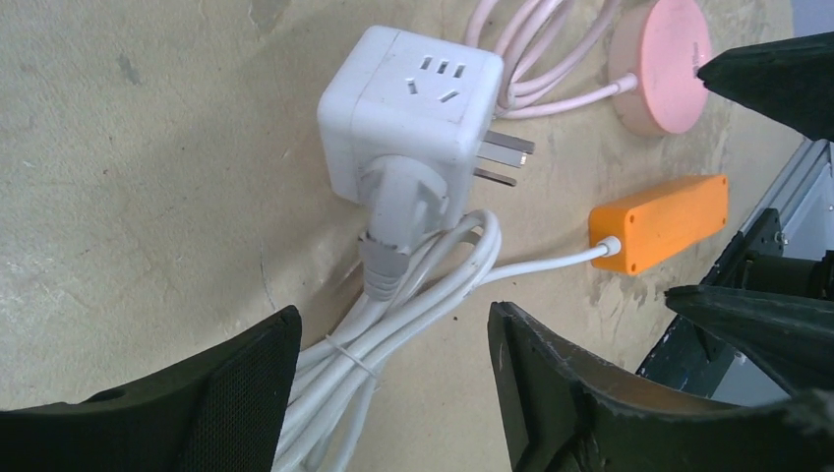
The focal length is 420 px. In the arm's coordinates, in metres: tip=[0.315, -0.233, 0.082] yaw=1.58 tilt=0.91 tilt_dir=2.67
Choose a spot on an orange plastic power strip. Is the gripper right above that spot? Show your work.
Orange plastic power strip: at (658, 220)
Where the gripper would land: (371, 296)
Error right in the picture: about 0.244 m
Error up in the picture: about 0.029 m
Picture right, in the arm's axes = (cos(yaw), sin(yaw)) = (cos(1.58), sin(1.58)) = (-0.009, 1.000)
Picture up, in the arm's axes = (-sin(yaw), cos(yaw)) = (-1.000, -0.009)
Move = error right * picture right + error up * picture up = 0.244 * (-0.009, 1.000) + 0.029 * (-1.000, -0.009) = (-0.031, 0.244) m
Goal = tip + move = (0.315, -0.233) + (-0.031, 0.244) = (0.284, 0.011) m
Length of the move = sqrt((-0.031)^2 + 0.244^2) = 0.246 m
Lined up (within 0.02 m)? 0.246 >= 0.02, so no
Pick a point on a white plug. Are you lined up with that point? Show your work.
White plug: at (406, 105)
Where the gripper would land: (371, 296)
Error right in the picture: about 0.002 m
Error up in the picture: about 0.069 m
Picture right, in the arm's axes = (cos(yaw), sin(yaw)) = (cos(1.58), sin(1.58)) = (-0.009, 1.000)
Picture up, in the arm's axes = (-sin(yaw), cos(yaw)) = (-1.000, -0.009)
Move = error right * picture right + error up * picture up = 0.002 * (-0.009, 1.000) + 0.069 * (-1.000, -0.009) = (-0.069, 0.001) m
Goal = tip + move = (0.315, -0.233) + (-0.069, 0.001) = (0.246, -0.232) m
Length of the move = sqrt((-0.069)^2 + 0.001^2) = 0.069 m
Lined up (within 0.02 m)? 0.069 >= 0.02, so no
